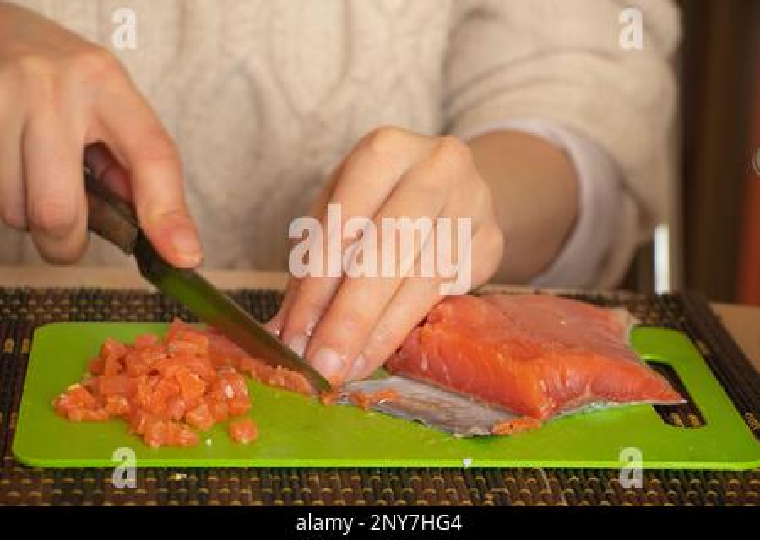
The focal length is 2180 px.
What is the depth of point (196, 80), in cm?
138.7
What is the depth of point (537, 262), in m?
1.372
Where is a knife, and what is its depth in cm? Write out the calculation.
Position in the image: (188, 284)
Endpoints: (85, 186), (320, 392)
Apparent span = √((320 − 85)² + (392 − 186)²) = 313 px
Physical span ≈ 15.9 cm
Depth = focal length × physical span / apparent span = 2180 × 15.9 / 313 = 110.7 cm
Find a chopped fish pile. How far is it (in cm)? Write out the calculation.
Position in the image: (173, 385)
Endpoints: (54, 402), (308, 382)
Apparent span = √((308 − 54)² + (402 − 382)²) = 255 px
Physical span ≈ 12.3 cm
Depth = focal length × physical span / apparent span = 2180 × 12.3 / 255 = 105.2 cm
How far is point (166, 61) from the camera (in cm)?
138.6
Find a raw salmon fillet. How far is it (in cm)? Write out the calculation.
Position in the image: (529, 353)
Endpoints: (404, 343), (678, 394)
Apparent span = √((678 − 404)² + (394 − 343)²) = 279 px
Physical span ≈ 14.0 cm
Depth = focal length × physical span / apparent span = 2180 × 14.0 / 279 = 109.4 cm
